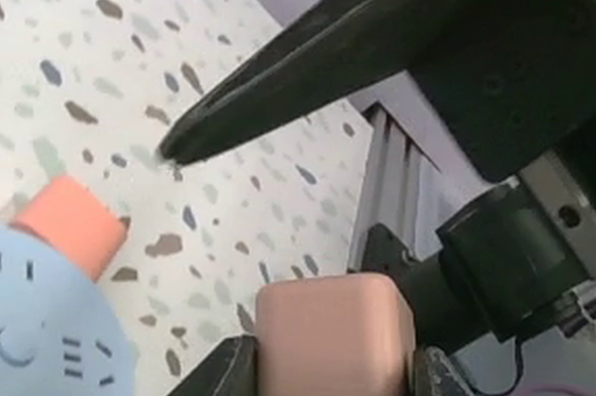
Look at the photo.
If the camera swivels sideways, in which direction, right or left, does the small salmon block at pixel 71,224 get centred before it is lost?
left
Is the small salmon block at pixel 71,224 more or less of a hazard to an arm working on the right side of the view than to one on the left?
less
